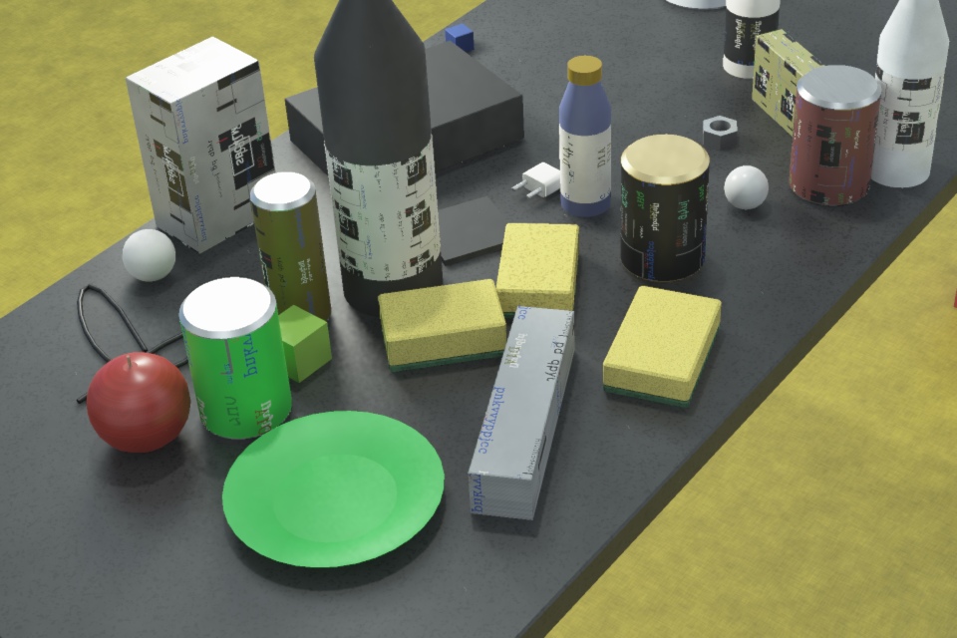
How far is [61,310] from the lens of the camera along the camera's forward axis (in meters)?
1.429

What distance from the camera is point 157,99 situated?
55.08 inches

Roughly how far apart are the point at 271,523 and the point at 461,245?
1.202ft

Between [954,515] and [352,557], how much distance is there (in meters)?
1.502

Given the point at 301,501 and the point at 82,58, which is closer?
the point at 301,501

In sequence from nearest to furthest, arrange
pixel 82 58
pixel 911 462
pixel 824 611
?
pixel 824 611
pixel 911 462
pixel 82 58

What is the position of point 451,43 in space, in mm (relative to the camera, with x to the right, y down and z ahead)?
(-28, -281, 1666)

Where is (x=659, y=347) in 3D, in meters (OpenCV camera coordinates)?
(0.144, 0.023, 1.304)

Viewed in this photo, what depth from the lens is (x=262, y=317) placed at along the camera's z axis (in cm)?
123.0

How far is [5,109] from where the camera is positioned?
11.451 ft

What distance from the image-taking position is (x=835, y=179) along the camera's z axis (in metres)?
1.472

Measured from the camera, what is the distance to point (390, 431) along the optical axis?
1.265 metres

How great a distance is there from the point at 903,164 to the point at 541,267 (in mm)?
366

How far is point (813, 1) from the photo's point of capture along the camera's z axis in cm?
180.2

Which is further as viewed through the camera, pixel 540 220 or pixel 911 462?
pixel 911 462

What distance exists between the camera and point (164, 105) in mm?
1394

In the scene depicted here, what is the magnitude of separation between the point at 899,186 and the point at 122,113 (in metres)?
2.274
